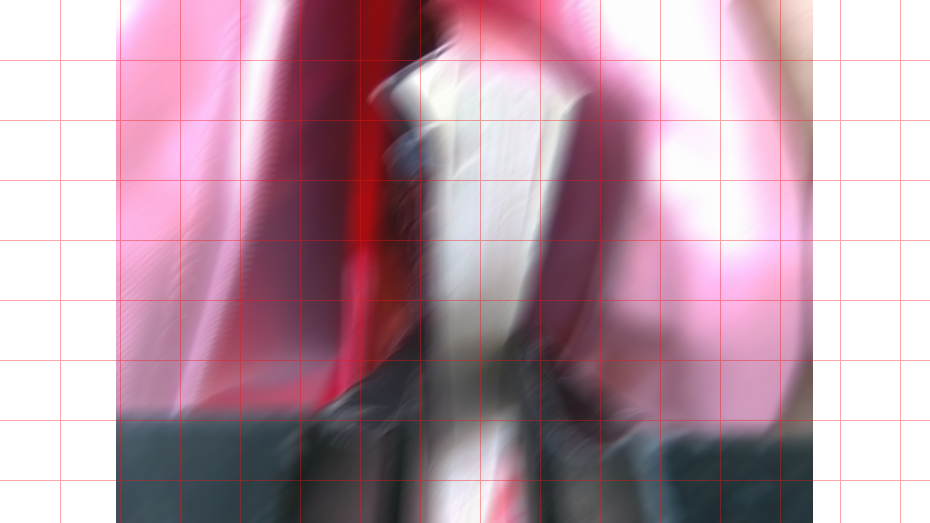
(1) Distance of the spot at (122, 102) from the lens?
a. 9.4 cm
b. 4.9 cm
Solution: a. 9.4 cm
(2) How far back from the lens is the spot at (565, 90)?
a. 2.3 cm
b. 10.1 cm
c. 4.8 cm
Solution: b. 10.1 cm
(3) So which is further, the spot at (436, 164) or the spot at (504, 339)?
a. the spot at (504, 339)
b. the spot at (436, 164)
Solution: a. the spot at (504, 339)
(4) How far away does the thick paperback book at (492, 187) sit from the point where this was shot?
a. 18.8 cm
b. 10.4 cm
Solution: b. 10.4 cm
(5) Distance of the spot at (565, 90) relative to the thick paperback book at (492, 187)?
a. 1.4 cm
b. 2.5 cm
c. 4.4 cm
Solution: b. 2.5 cm
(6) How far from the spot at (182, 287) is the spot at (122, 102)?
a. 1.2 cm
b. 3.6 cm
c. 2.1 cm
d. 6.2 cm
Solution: b. 3.6 cm
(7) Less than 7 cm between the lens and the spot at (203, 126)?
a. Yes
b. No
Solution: b. No
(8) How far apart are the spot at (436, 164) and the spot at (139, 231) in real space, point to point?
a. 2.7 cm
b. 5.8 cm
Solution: b. 5.8 cm
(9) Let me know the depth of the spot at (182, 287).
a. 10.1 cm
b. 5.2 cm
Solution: a. 10.1 cm
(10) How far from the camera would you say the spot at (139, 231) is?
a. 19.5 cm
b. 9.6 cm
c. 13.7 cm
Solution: b. 9.6 cm
